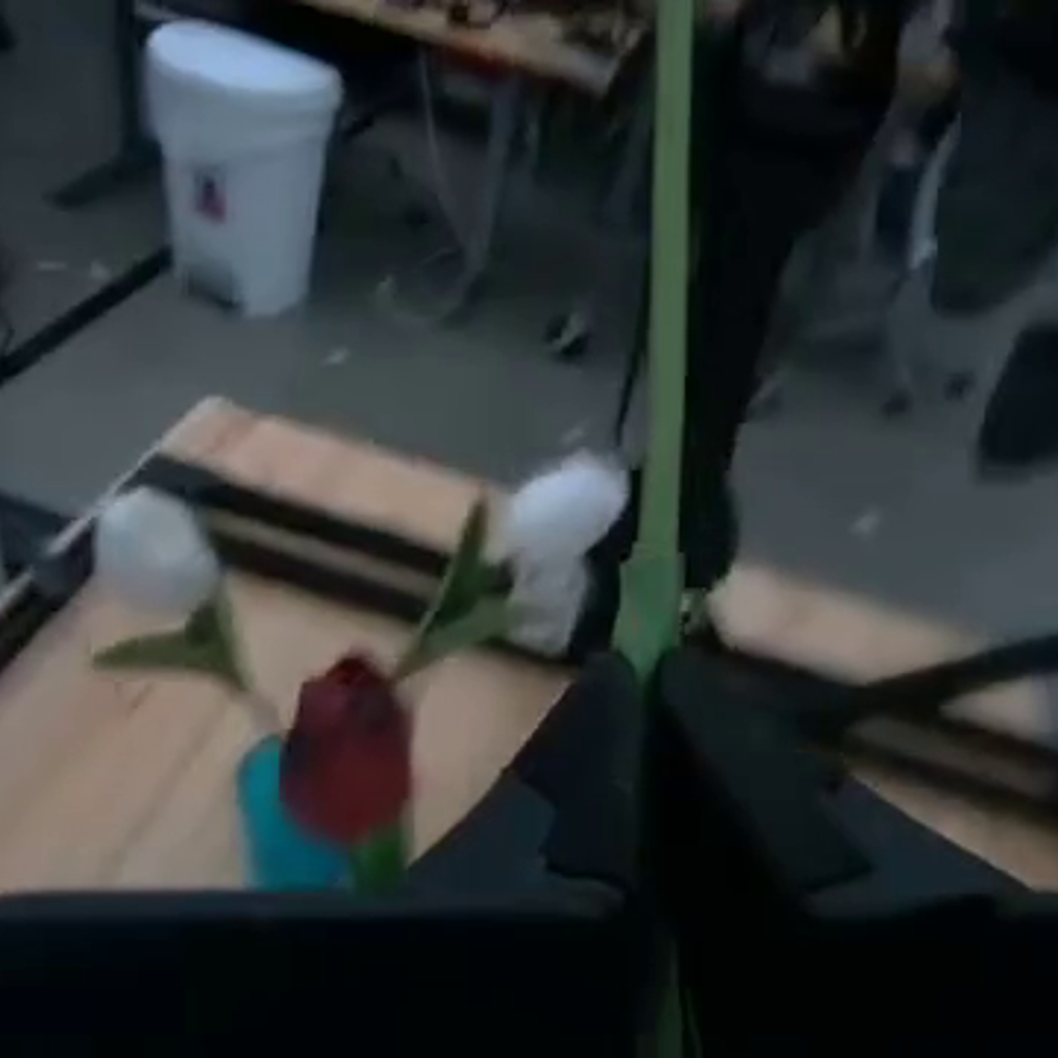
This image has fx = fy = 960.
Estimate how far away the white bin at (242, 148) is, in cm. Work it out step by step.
Physical size ~ 39.3 cm
Edges: (161, 156), (323, 186)
Size in the image = sqrt((323 - 161)**2 + (186 - 156)**2) = 165 px
Distance = focal length * physical size / size in the image = 960 * 39.3 / 165 = 228.7 cm
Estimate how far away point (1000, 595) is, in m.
2.390
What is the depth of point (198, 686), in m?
0.610
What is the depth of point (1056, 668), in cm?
59.6
